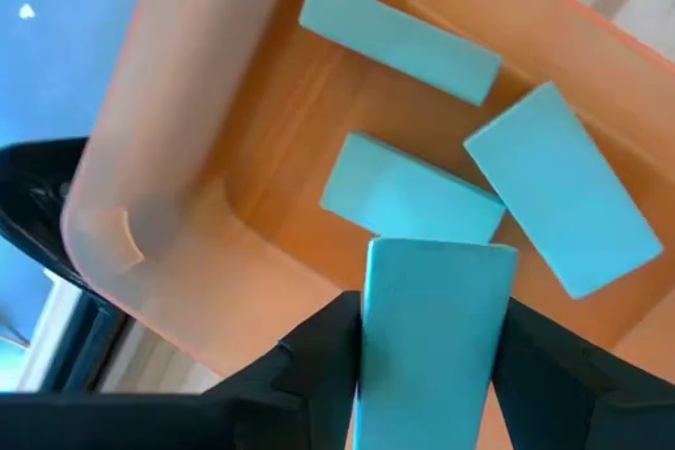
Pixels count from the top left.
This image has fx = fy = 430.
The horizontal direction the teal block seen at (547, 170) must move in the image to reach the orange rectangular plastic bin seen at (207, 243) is left.
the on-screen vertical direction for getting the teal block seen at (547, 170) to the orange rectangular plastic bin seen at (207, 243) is down
